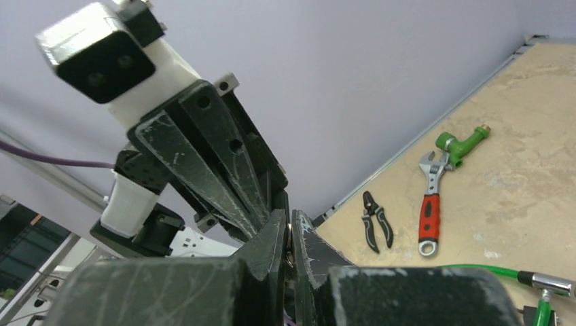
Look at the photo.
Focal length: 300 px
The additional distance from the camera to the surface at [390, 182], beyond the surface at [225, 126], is 526 millimeters.
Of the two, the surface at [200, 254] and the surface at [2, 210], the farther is the surface at [2, 210].
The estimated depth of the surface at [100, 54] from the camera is 147 millimeters.
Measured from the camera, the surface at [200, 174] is 175 millimeters away.
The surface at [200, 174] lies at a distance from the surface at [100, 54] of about 79 millimeters.
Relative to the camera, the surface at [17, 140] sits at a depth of 586 millimeters.
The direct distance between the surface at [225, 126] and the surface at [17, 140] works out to 657 millimeters.
